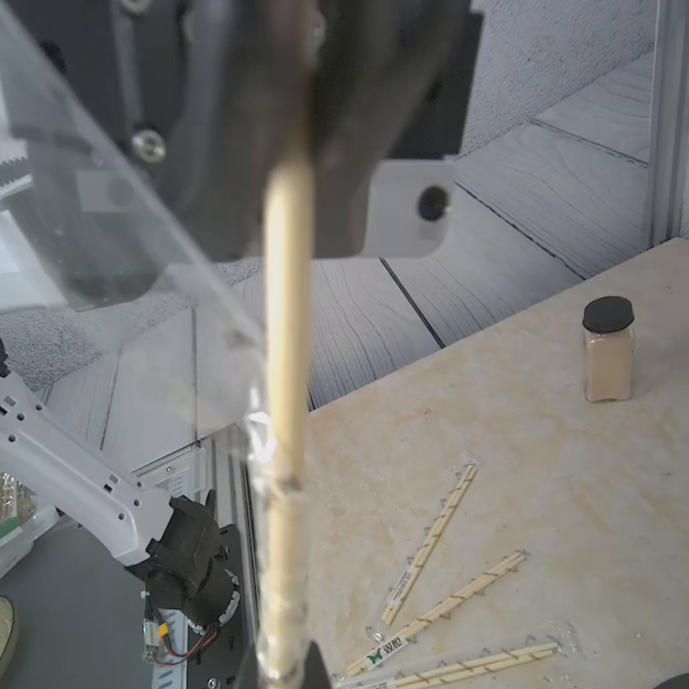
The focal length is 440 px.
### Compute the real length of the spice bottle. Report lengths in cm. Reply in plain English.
Looks like 10.7 centimeters.

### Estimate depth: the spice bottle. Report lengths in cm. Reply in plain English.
Roughly 44.5 centimeters.

